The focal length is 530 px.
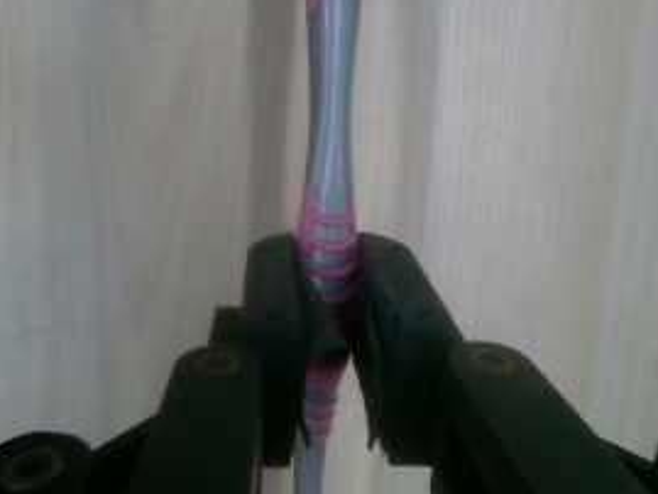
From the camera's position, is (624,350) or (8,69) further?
(624,350)

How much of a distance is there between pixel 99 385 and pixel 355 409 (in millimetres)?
75

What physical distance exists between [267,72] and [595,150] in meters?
0.090

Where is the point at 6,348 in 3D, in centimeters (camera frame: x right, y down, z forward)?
(-9.4, 3.0, 14.7)

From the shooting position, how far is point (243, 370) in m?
0.066

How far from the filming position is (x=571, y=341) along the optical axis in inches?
6.15

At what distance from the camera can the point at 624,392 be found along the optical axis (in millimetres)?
159

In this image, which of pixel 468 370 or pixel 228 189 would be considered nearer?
pixel 468 370

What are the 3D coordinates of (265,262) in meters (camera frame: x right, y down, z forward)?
(-0.011, 0.003, 0.088)

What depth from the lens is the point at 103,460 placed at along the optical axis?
0.058 meters

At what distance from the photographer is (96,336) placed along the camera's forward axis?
0.484 ft

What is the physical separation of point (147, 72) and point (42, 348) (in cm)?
8.5

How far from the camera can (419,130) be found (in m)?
0.145

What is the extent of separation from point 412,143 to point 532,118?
0.032 meters

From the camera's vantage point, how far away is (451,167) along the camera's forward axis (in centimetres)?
14.7

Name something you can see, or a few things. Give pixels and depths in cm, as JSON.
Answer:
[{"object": "toothbrush", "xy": [329, 133], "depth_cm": 8.3}]

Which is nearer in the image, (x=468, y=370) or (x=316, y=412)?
(x=468, y=370)

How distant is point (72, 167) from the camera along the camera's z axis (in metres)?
0.141
